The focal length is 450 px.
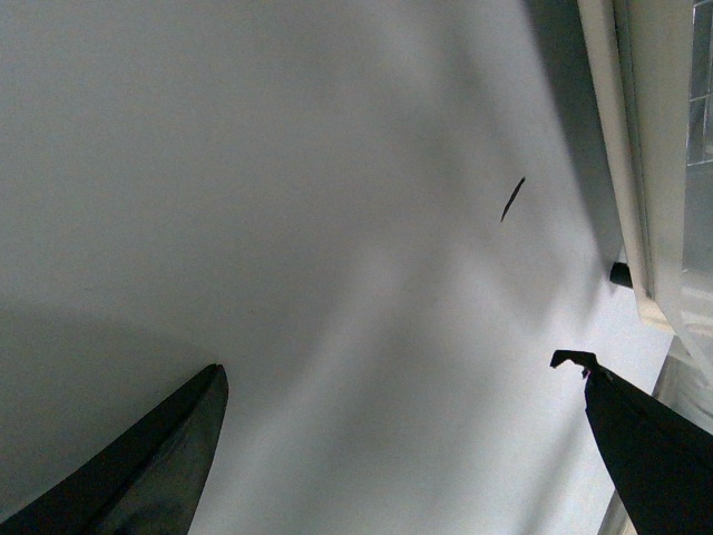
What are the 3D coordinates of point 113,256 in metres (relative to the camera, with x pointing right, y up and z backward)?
(-0.043, 0.003, -0.078)

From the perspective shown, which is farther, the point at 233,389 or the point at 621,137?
the point at 621,137

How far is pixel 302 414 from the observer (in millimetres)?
122

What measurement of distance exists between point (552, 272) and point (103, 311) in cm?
21.5

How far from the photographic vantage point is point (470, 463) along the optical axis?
0.219m

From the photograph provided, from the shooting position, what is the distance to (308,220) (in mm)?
106

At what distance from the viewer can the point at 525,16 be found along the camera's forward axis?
15.3 centimetres

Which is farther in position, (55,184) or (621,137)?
(621,137)

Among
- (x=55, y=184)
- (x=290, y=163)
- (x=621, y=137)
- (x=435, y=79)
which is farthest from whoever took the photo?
(x=621, y=137)

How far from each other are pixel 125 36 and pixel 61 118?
1.7 centimetres

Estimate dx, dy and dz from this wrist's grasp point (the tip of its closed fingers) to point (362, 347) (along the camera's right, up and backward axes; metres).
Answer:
(-0.007, -0.001, -0.032)

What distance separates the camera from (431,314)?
15.7 cm

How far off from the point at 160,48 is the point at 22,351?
0.055 m

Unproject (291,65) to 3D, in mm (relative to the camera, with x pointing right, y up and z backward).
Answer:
(-14, 44, -93)

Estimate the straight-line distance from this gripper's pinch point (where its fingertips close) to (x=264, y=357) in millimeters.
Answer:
31

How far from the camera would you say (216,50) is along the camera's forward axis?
81mm

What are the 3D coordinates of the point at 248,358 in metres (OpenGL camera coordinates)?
(-0.025, -0.020, -0.104)

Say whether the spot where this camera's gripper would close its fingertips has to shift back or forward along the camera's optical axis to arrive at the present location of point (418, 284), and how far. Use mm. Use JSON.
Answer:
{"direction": "forward", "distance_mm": 45}

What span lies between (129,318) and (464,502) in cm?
20.5

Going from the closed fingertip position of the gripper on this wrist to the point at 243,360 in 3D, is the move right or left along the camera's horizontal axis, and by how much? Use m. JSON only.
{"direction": "left", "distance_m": 0.035}

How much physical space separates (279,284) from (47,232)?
0.156ft

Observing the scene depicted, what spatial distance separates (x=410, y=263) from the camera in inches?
5.53

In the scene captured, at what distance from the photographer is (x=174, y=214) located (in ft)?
0.274

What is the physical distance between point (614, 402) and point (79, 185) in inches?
4.16

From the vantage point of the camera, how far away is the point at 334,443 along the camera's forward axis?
135mm

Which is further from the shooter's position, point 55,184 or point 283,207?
point 283,207

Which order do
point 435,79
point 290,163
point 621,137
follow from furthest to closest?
point 621,137 → point 435,79 → point 290,163
